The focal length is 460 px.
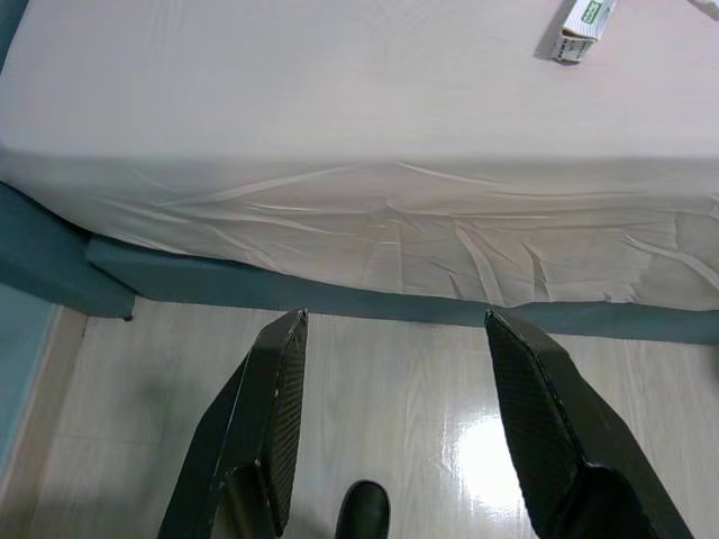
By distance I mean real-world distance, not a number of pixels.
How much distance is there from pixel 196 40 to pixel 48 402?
601 millimetres

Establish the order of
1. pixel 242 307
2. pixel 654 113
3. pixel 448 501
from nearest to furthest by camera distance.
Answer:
pixel 654 113, pixel 448 501, pixel 242 307

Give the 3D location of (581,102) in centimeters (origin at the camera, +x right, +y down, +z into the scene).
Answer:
(19.2, -14.2, 39.2)

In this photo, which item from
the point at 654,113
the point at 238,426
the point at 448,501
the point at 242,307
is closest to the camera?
the point at 238,426

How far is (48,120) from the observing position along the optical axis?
449mm

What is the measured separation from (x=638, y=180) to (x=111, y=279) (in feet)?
2.242

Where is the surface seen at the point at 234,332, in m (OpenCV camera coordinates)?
(-0.207, 0.110, 0.741)

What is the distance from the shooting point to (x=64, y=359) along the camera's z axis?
2.405ft

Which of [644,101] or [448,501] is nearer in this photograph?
[644,101]

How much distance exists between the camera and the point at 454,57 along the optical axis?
1.406 feet

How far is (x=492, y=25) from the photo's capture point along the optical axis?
1.428ft

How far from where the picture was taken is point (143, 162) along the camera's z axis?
419mm

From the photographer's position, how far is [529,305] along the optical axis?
602 millimetres

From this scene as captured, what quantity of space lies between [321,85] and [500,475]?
570 mm

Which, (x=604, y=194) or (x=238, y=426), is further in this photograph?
(x=604, y=194)

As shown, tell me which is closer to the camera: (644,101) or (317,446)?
(644,101)

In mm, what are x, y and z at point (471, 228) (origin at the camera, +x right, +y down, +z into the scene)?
(106, -36, 437)

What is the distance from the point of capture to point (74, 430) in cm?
72.1

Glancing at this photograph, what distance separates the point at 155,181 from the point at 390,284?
0.905 ft

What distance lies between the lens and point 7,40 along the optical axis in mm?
511

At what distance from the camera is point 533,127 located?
1.286 ft

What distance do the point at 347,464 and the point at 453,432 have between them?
0.163 m

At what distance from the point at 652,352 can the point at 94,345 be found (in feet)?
2.969
